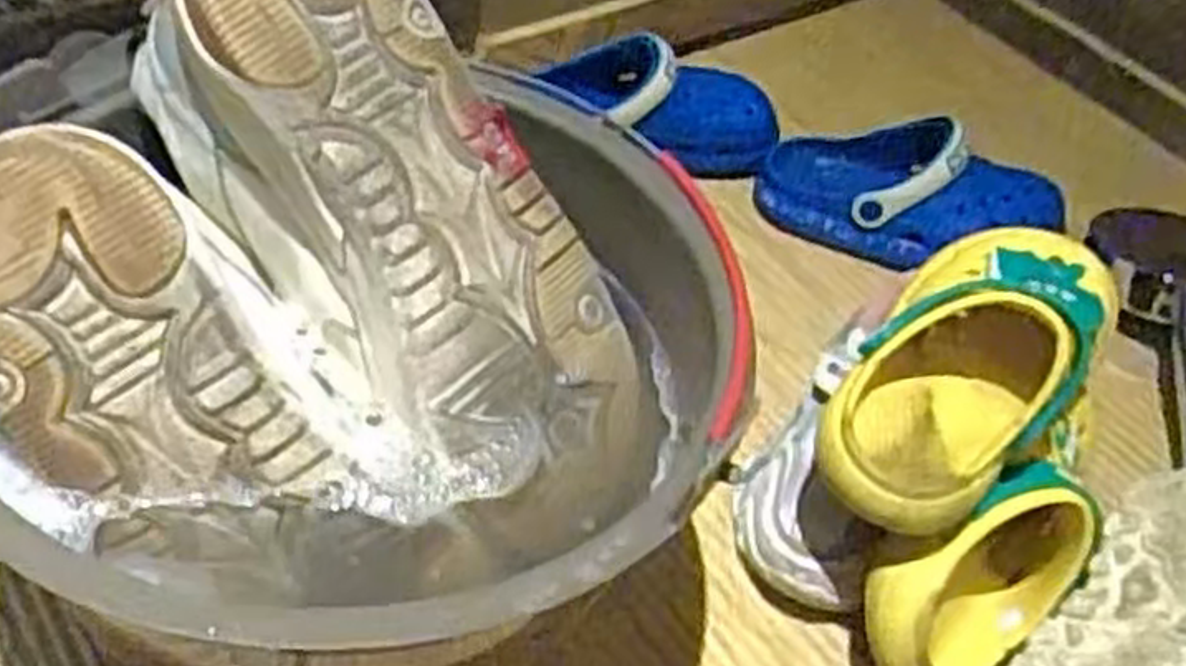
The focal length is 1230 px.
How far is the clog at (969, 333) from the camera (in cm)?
50.6
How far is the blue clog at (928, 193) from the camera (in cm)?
71.3
